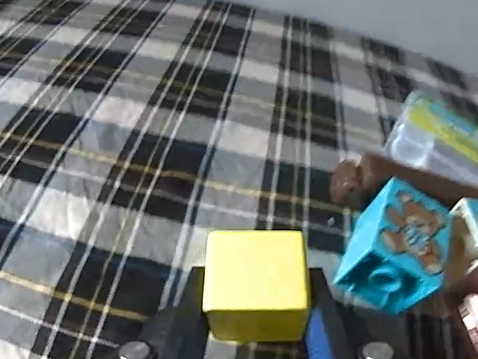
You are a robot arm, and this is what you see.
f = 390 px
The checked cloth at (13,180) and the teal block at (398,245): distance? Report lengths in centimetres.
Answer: around 16.2 cm
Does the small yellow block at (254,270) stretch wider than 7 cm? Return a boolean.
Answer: false
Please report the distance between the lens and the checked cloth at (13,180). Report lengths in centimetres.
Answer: around 14.9 cm
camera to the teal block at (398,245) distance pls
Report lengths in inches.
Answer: around 5.0 in
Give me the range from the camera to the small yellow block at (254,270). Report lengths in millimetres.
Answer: around 103 mm
